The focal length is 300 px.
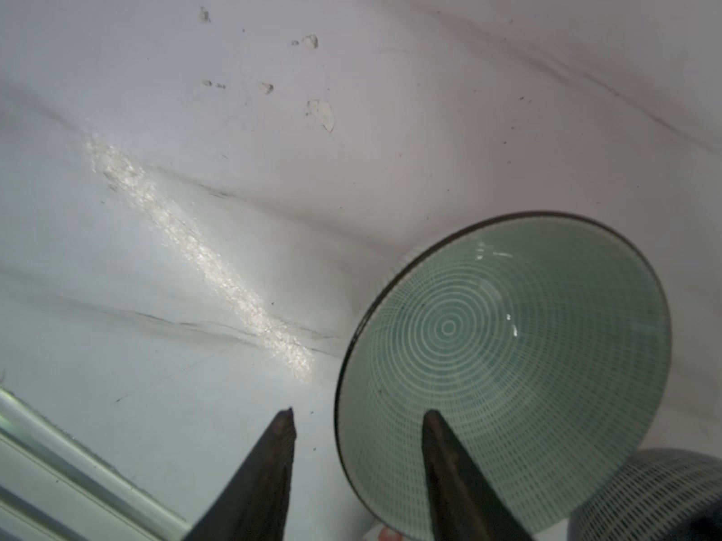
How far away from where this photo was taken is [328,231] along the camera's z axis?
0.13 m

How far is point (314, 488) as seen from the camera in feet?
0.55

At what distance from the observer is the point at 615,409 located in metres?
0.12

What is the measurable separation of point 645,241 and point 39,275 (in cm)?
27.6

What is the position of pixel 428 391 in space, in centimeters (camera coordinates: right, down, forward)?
(3.3, 5.4, 14.9)

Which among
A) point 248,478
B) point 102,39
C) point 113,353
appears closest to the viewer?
point 248,478

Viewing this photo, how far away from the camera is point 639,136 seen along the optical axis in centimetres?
14.0

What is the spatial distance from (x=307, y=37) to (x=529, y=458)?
17.8 cm

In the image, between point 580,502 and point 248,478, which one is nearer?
point 248,478

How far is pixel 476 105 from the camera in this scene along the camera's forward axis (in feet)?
0.41

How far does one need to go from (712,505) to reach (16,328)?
0.30m

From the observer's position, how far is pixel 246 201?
0.12 metres

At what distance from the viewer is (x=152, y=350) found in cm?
13.4

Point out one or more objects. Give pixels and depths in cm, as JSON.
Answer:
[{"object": "dark patterned bowl", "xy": [692, 492], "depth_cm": 14.0}, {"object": "pale mint bowl", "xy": [520, 351], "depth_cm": 13.9}]

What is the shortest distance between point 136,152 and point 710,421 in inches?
13.49

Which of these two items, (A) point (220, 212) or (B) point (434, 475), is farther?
(A) point (220, 212)

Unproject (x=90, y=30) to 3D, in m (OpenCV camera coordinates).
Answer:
(-0.094, -0.078, 0.100)

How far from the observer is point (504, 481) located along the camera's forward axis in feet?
0.41
